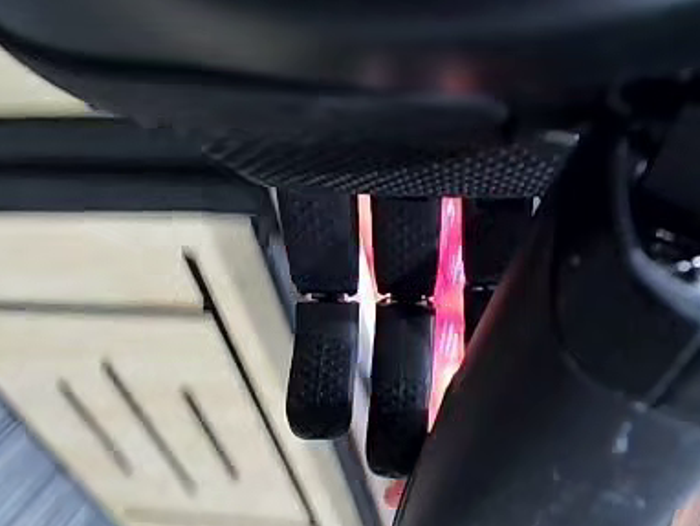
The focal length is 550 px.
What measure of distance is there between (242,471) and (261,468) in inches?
1.43

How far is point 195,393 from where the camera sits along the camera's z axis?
74.6cm

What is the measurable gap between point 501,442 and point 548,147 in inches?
1.34

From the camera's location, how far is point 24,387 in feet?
2.792

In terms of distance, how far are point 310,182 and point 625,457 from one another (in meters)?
0.060

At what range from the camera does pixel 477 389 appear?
2.57 inches

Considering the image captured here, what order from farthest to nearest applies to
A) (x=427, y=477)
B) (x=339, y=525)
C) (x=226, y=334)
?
1. (x=339, y=525)
2. (x=226, y=334)
3. (x=427, y=477)

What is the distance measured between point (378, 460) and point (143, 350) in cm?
64.3

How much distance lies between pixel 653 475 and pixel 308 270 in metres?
0.107

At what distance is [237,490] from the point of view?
2.807 ft

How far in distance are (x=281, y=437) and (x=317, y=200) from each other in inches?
26.04

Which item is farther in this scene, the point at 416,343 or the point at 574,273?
the point at 416,343

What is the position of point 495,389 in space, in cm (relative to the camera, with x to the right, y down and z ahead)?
(1.7, 1.5, 6.2)

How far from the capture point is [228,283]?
2.028 ft

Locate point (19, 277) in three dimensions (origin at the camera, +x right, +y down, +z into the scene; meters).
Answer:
(-0.361, 0.024, 0.717)

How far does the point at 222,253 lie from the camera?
1.959ft

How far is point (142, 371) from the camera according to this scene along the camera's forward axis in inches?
29.56

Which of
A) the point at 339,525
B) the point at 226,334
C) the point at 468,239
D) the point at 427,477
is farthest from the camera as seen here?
the point at 339,525

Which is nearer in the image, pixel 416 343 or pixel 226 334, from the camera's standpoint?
pixel 416 343

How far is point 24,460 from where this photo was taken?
0.959 metres

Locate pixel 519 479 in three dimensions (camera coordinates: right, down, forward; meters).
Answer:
(0.020, 0.025, 0.061)

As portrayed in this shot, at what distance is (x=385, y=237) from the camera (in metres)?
0.144
